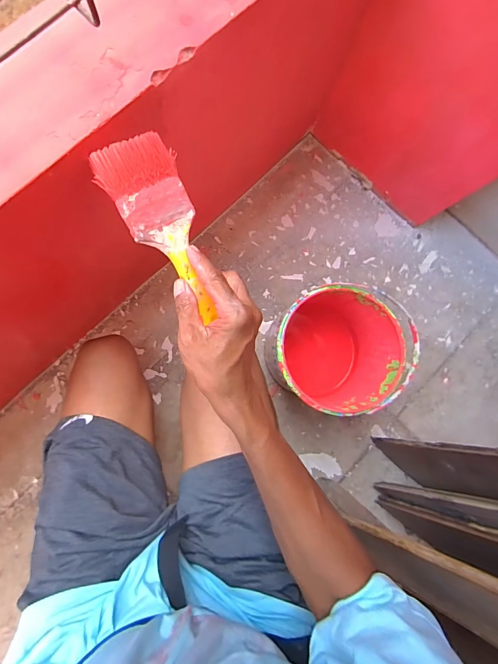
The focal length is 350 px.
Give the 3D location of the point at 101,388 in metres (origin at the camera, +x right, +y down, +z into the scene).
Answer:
(-0.209, 0.075, 0.488)

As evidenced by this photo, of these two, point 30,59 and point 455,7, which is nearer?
point 30,59

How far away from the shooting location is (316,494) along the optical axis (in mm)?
341

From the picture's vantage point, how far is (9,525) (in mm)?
653

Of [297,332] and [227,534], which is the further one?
[297,332]

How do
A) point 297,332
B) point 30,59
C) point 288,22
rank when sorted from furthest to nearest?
point 297,332 > point 288,22 > point 30,59

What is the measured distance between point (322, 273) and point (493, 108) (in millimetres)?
366

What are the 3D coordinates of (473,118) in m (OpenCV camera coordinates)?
(0.319, -0.309, 0.493)

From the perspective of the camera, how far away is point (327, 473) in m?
0.700

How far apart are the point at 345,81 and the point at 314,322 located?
0.424 meters

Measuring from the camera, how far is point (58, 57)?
0.861 feet

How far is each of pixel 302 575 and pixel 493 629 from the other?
0.228 meters

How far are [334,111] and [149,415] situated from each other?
2.098ft

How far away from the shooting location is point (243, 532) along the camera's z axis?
431 mm

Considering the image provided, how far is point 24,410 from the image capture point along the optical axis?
0.658 meters

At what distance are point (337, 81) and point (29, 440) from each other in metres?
0.853

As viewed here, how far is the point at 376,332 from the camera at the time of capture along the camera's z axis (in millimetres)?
597

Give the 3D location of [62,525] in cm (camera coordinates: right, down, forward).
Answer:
(-22.2, 22.4, 42.5)

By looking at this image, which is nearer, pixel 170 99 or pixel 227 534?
pixel 170 99

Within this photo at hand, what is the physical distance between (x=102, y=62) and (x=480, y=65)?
468mm

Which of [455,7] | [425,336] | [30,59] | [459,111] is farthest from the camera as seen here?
[425,336]

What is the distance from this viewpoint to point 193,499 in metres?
0.480

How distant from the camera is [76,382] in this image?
0.497 m
